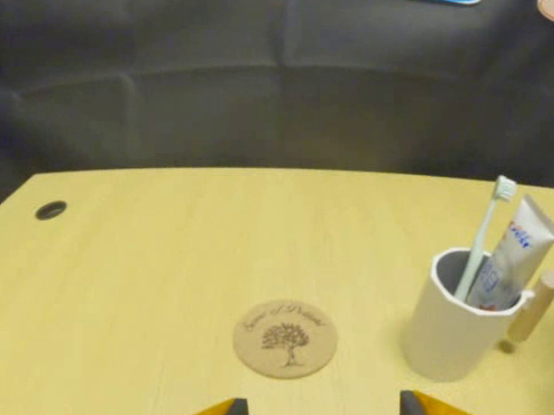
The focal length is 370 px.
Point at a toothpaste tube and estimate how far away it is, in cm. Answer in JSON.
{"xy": [506, 276], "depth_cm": 22.1}
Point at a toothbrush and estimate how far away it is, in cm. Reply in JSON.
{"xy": [506, 186], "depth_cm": 24.4}
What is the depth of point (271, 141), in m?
0.69
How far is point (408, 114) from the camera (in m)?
0.66
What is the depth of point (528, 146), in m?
0.65
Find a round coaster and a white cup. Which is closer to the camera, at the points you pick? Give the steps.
Round coaster: at (287, 329), depth ≈ 33.8 cm
White cup: at (454, 329), depth ≈ 24.8 cm
Comparison: 24.8 < 33.8
Closer: white cup
